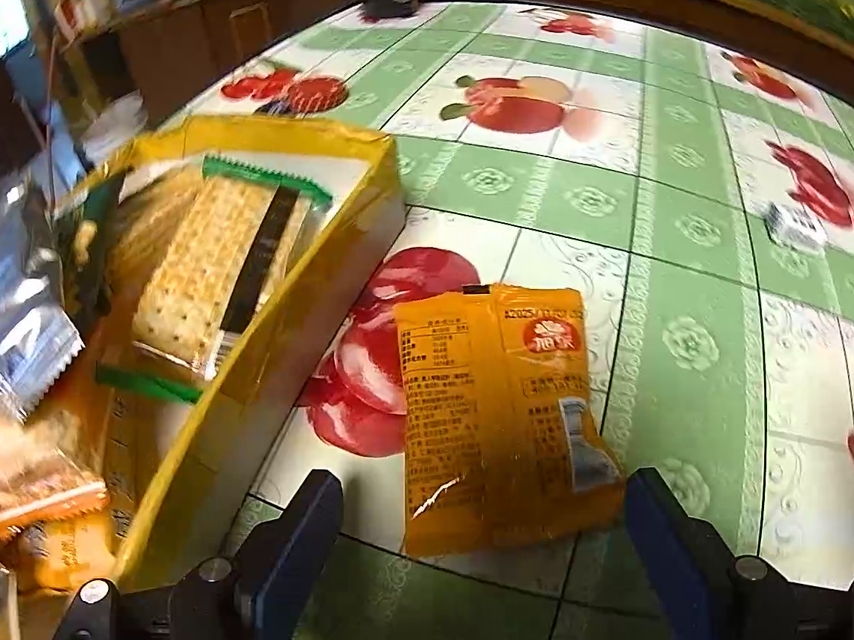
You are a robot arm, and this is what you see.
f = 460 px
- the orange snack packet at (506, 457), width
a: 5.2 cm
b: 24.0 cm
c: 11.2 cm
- a
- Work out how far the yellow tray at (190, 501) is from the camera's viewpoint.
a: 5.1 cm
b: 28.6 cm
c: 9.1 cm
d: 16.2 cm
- c
